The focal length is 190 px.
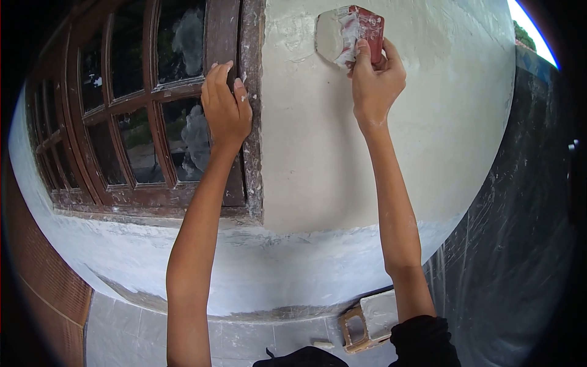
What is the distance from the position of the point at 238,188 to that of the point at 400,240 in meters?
0.339

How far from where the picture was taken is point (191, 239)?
0.216 meters

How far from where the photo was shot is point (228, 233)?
43.8cm

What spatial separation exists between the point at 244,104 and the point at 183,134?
0.523 feet

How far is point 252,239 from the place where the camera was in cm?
46.9

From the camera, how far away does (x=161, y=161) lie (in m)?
0.335

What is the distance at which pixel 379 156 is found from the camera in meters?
0.221

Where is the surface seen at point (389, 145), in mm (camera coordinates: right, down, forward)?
(121, -54, 211)

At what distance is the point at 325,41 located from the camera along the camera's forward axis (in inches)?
8.09

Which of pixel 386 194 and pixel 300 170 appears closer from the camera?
pixel 386 194

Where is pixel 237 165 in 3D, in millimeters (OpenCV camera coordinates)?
(-115, -47, 372)

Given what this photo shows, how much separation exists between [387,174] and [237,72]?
0.926ft

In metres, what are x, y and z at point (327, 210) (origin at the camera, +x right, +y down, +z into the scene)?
(0.081, 0.054, 0.441)

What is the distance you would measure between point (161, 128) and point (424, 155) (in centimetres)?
60.1

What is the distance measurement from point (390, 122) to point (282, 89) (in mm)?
213

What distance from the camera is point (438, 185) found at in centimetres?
45.7

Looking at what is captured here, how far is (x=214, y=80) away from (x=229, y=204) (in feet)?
0.947

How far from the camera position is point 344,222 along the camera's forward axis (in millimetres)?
480

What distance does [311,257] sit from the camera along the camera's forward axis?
557 mm
